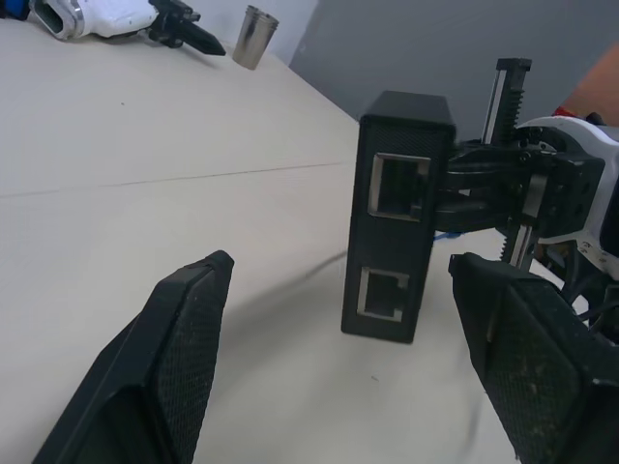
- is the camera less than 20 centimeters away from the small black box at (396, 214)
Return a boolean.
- True
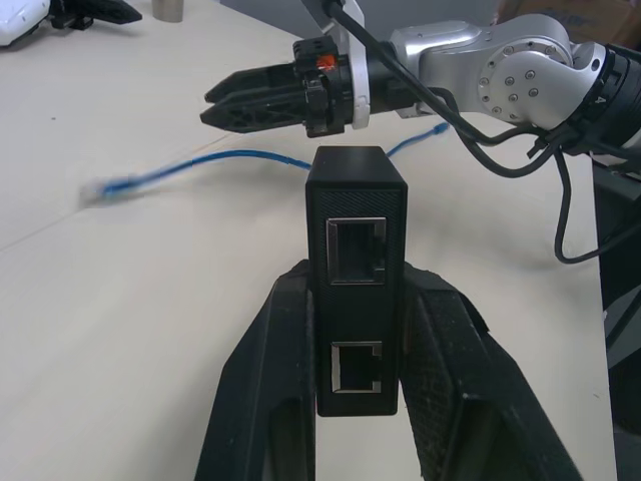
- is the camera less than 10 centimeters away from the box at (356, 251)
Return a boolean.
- True
